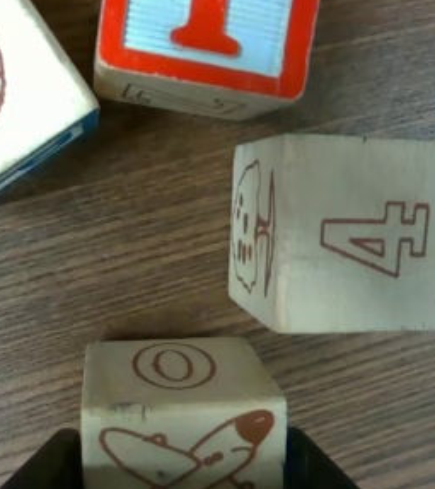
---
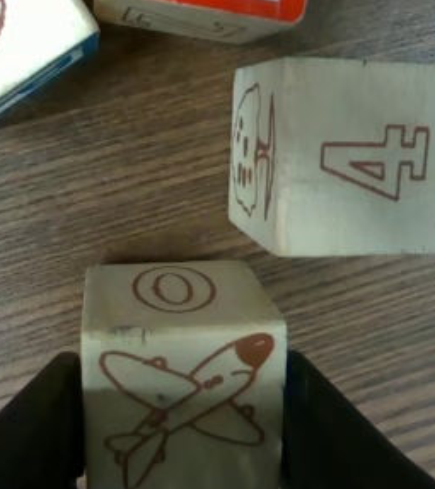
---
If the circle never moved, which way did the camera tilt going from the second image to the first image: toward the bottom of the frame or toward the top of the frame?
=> toward the top of the frame
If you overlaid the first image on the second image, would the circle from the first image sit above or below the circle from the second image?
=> below
